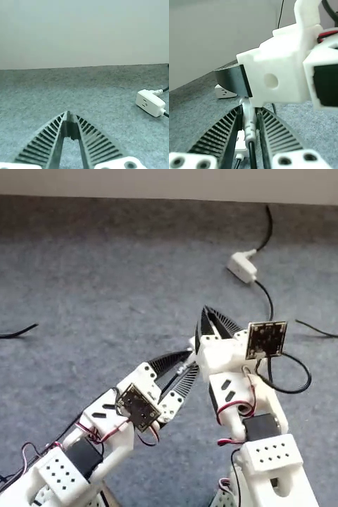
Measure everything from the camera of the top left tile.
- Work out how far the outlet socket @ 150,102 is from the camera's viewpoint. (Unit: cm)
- Approx. 33.5 centimeters
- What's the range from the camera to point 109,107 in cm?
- Approx. 36.9 centimeters
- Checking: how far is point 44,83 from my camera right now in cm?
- Approx. 47.9 centimeters
